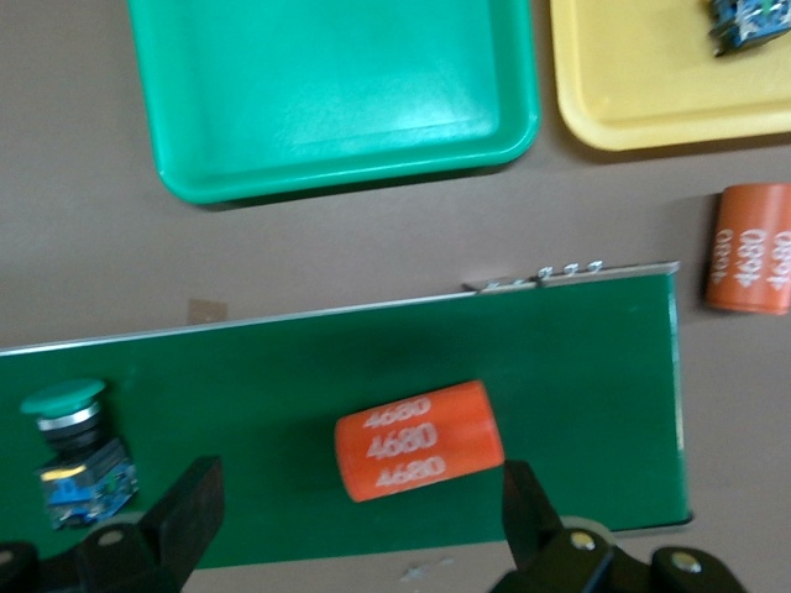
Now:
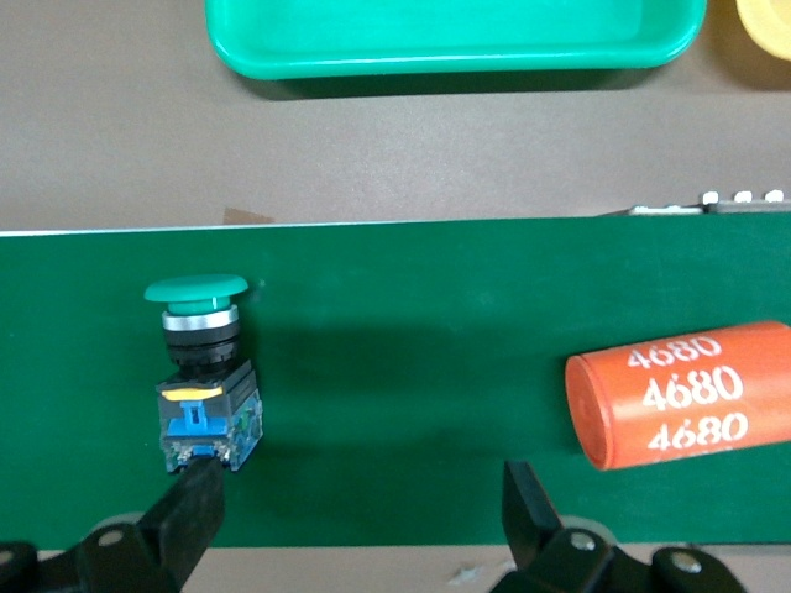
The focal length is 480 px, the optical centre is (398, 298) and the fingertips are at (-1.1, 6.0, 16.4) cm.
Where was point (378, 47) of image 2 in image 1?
[291, 164]
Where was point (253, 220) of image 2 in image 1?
[211, 307]
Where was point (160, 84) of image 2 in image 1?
[124, 208]
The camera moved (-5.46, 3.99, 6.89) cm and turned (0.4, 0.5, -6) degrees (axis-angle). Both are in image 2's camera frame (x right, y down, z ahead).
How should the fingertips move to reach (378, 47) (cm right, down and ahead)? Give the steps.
Match in image 1: (291, 164)
Lens distortion: small
With the camera's turn undone = (291, 164) rotated by (-0.4, -0.5, 6) degrees = (301, 157)
Shift in y = 157 - 47 = 110 px
Pixels from centre = 157 - 298 = -141 px
Depth = (focal length * move down - pixels from centre * move ahead) / shift = (480 * 3.99 - (-141) * 6.89) / 110 = (1915.2 - (-971.49)) / 110 = 2886.69 / 110 = 26.2 cm
Right of the camera = (x - centre x) * depth / focal length = (378 - 398) * 26.2 / 480 = -1.1 cm
Down from the camera = (y - centre y) * depth / focal length = (47 - 298) * 26.2 / 480 = -13.7 cm
From the fingertips = (right, down, depth) - fingertips = (-1.1, -13.7, 26.2) - (-1.1, 6.0, 16.4) = (0.0, -19.7, 9.8) cm
Would the fingertips close on that exact spot? no
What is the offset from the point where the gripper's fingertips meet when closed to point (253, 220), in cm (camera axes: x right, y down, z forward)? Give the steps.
Match in image 1: (211, 307)
Lens distortion: small
With the camera's turn undone = (211, 307) rotated by (-0.4, -0.5, 6) degrees = (206, 290)
Shift in y = 290 - 220 = 70 px
Pixels from centre = 290 - 298 = -8 px
Depth = (focal length * move down - pixels from centre * move ahead) / shift = (480 * 3.99 - (-8) * 6.89) / 70 = (1915.2 - (-55.12)) / 70 = 1970.32 / 70 = 28.1 cm
Right of the camera = (x - centre x) * depth / focal length = (253 - 398) * 28.1 / 480 = -8.5 cm
Down from the camera = (y - centre y) * depth / focal length = (220 - 298) * 28.1 / 480 = -4.6 cm
From the fingertips = (right, down, depth) - fingertips = (-8.5, -4.6, 28.1) - (-1.1, 6.0, 16.4) = (-7.4, -10.6, 11.7) cm
Would the fingertips close on that exact spot? no
